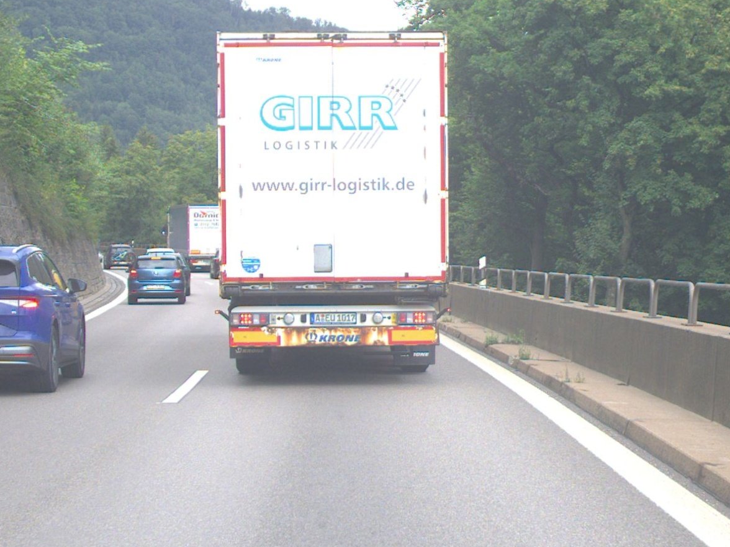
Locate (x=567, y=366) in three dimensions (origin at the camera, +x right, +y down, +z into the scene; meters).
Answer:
(2.42, 1.10, 25.47)

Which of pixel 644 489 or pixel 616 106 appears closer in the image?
pixel 644 489

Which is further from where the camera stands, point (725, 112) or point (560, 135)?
point (560, 135)

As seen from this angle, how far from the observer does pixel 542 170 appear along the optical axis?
249 ft

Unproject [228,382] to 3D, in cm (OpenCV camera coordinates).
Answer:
(-159, 126, 2474)

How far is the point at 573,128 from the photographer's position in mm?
63151

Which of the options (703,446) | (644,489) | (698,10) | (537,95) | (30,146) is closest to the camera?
(644,489)

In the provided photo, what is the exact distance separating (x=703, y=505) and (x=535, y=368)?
14.4 m

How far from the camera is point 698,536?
36.7 feet

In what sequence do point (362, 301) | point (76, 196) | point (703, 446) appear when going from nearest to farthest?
1. point (703, 446)
2. point (362, 301)
3. point (76, 196)

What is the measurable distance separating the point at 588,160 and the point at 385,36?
42916 millimetres

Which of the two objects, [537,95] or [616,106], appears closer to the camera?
[616,106]

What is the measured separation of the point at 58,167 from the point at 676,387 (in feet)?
129

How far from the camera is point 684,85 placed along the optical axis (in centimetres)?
5258

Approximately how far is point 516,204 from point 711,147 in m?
25.5

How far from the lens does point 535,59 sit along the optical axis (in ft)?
215

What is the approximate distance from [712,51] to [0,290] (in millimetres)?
34029

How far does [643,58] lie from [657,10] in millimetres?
1602

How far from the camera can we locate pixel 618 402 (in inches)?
762

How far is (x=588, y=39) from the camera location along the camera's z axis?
5414 centimetres

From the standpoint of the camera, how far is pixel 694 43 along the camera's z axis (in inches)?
2090

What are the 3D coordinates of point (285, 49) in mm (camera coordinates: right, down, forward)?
(-848, -2383, 22813)

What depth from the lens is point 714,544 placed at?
1088 centimetres
